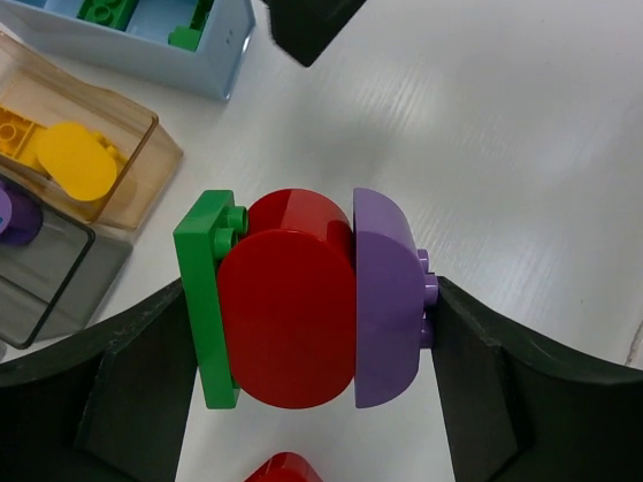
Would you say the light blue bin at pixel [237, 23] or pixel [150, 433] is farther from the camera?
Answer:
That would be the light blue bin at pixel [237, 23].
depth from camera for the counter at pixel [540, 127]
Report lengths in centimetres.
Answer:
About 34.2 cm.
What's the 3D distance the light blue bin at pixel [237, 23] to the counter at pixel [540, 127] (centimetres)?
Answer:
About 24.1 cm.
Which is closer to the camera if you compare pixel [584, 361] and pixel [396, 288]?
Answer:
The nearer one is pixel [584, 361].
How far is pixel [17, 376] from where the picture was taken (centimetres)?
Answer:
About 7.2 cm from the camera.
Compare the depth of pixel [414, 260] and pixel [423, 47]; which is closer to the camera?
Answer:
It looks like pixel [414, 260] is nearer.
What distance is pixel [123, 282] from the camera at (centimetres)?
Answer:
Around 33.4 cm.
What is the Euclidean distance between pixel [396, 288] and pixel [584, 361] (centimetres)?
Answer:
5.3 cm or so.
